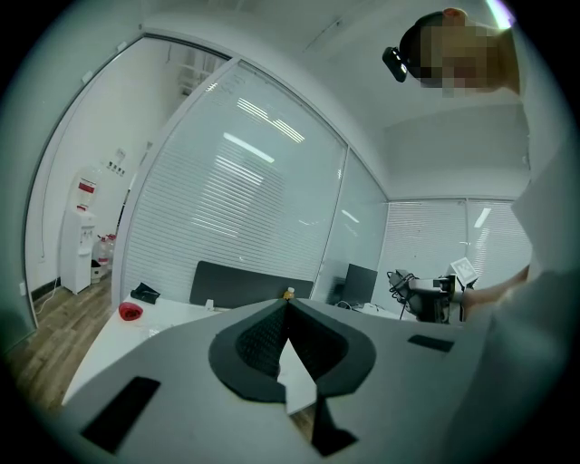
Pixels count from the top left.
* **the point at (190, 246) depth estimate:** 21.7 inches
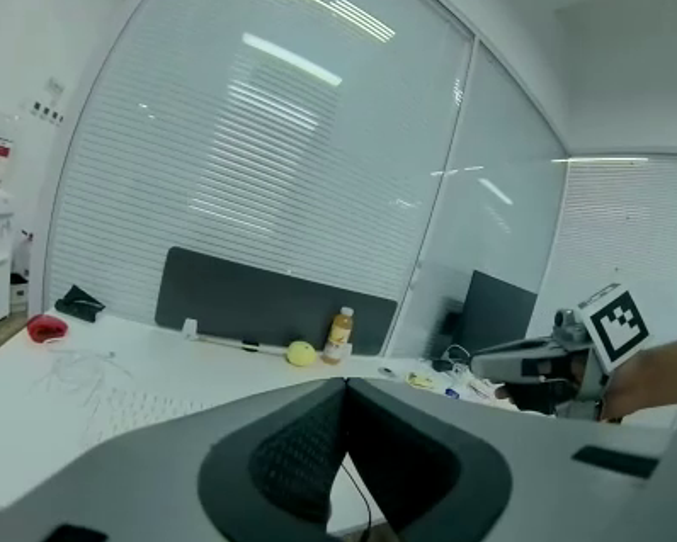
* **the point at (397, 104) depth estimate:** 30.7 inches
